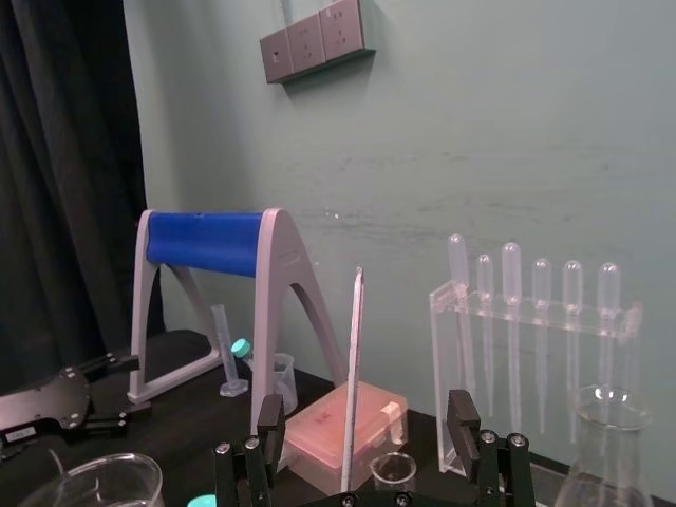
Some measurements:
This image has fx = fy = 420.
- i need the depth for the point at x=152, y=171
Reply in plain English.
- The camera is 139.3 cm from the point at x=152, y=171.
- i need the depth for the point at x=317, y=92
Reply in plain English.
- The camera is 83.6 cm from the point at x=317, y=92.
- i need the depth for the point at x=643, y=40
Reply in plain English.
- The camera is 48.7 cm from the point at x=643, y=40.
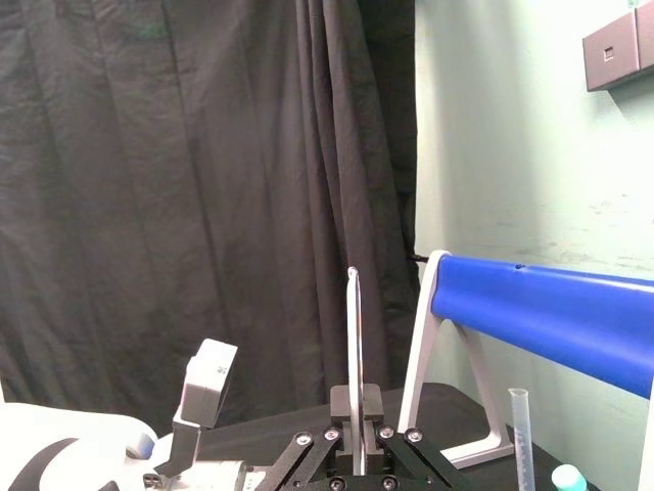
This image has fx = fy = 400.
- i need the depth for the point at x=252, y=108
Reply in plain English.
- The camera is 110.9 cm from the point at x=252, y=108.
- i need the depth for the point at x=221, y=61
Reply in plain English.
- The camera is 109.7 cm from the point at x=221, y=61.
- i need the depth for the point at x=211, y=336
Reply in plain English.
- The camera is 115.1 cm from the point at x=211, y=336.
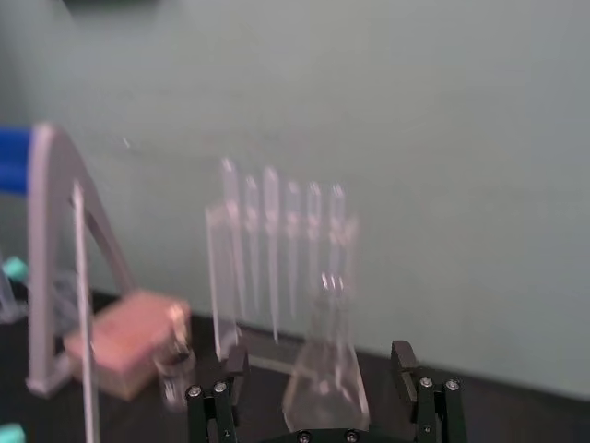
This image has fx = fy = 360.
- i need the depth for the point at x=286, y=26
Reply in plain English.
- The camera is 61.1 cm from the point at x=286, y=26.
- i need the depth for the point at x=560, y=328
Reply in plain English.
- The camera is 62.3 cm from the point at x=560, y=328.
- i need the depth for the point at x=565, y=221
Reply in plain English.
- The camera is 57.0 cm from the point at x=565, y=221.
